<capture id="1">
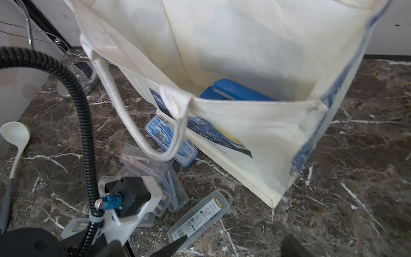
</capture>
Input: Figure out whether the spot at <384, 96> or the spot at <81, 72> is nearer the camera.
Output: the spot at <384, 96>
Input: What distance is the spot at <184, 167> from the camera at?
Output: 42.9 centimetres
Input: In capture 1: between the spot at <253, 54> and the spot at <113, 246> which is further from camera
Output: the spot at <253, 54>
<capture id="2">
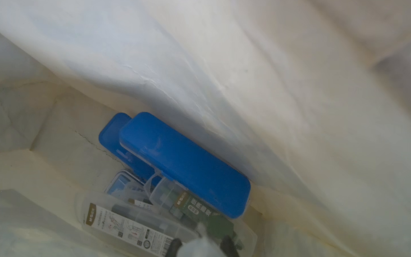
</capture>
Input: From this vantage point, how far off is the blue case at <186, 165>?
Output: 21.0 centimetres
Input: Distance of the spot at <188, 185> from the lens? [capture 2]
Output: 20.1 centimetres
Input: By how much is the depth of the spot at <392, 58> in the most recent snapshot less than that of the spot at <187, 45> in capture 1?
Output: 37.9 centimetres
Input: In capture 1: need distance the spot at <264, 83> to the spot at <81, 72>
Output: 59.5 centimetres
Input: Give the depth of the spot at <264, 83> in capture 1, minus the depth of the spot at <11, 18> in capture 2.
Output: 25.0 centimetres
